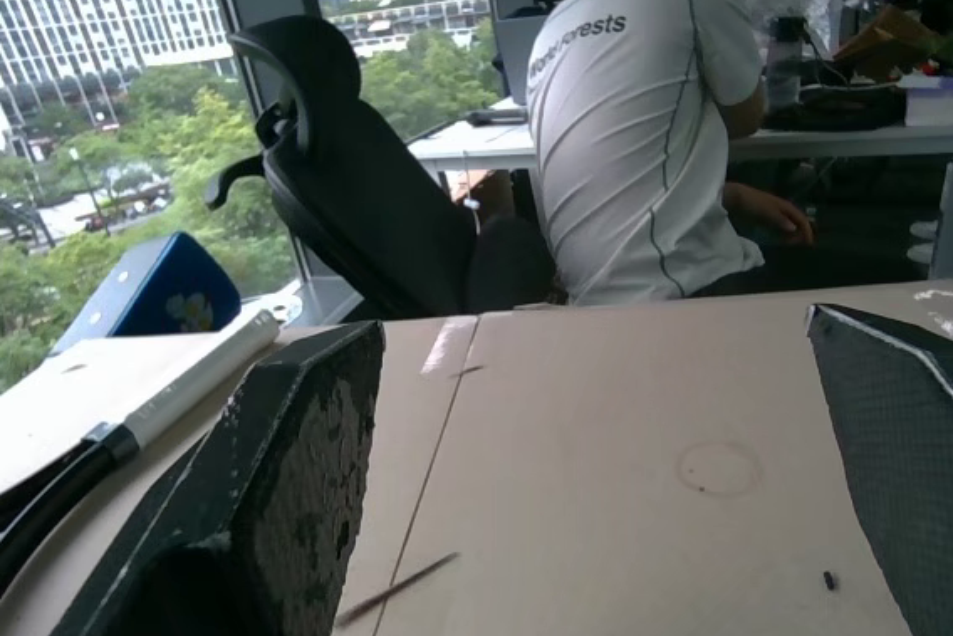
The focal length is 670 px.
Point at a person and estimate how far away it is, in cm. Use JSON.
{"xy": [648, 101], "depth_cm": 91.0}
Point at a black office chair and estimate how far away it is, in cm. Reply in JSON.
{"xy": [361, 195], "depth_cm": 91.4}
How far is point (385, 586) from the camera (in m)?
0.327
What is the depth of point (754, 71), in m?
0.942
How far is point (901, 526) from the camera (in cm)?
7.8
